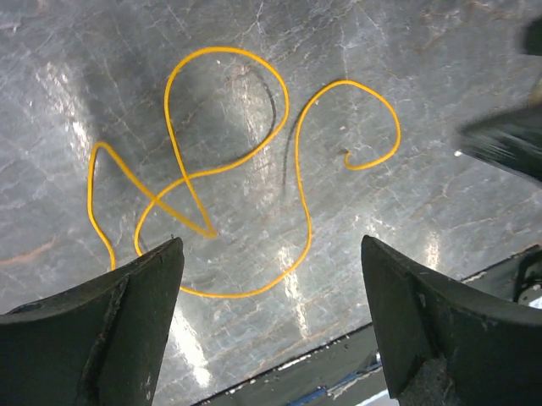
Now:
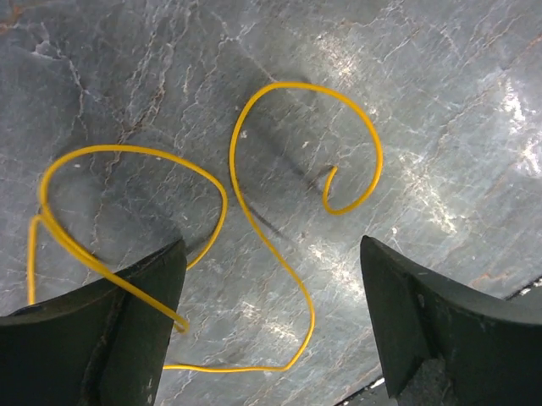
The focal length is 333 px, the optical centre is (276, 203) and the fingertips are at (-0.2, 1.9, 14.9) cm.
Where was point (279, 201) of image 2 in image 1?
[310, 158]
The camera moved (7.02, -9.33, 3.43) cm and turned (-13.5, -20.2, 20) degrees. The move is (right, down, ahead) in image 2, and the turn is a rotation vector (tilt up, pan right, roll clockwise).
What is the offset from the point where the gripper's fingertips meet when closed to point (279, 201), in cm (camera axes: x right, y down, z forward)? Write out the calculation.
Same point in image 1: (310, 158)
Lens distortion: small
Corrected for the turn = (310, 158) rotated by (13.5, 20.2, -20) degrees = (407, 32)
Disparity in y = 32 - 201 = -169 px
Pixels from centre = 32 - 203 = -171 px
Depth = (focal length · move down - pixels from centre · move ahead) / disparity = (333 · (-9.33) - (-171) · 3.43) / (-169) = (-3106.89 - (-586.53)) / (-169) = -2520.36 / (-169) = 14.9 cm
Right of the camera = (x - centre x) · depth / focal length = (279 - 276) · 14.9 / 333 = 0.1 cm
Down from the camera = (y - centre y) · depth / focal length = (201 - 203) · 14.9 / 333 = -0.1 cm
From the fingertips = (right, down, depth) - fingertips = (0.1, -0.1, 14.9) - (-0.2, 1.9, 14.9) = (0.3, -2.0, 0.0) cm
Between the fingers? no
